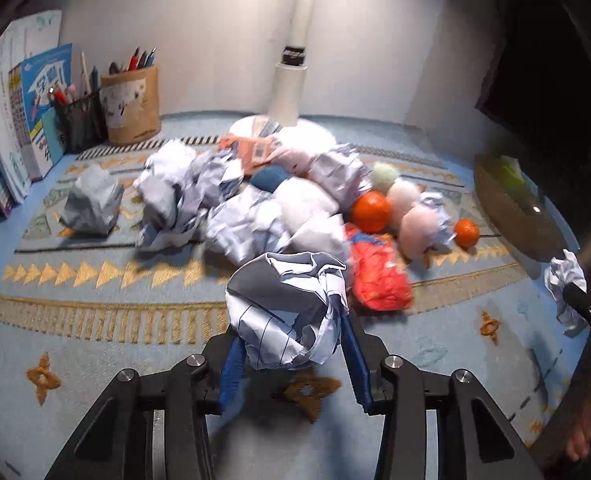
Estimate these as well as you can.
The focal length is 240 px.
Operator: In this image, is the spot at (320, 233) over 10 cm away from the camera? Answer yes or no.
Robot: Yes
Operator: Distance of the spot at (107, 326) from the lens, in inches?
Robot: 5 in
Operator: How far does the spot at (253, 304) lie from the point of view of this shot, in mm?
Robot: 103 mm
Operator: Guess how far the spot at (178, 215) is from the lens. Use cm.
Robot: 16 cm
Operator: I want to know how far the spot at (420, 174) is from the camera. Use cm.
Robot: 37 cm
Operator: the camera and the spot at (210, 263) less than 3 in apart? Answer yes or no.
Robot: No
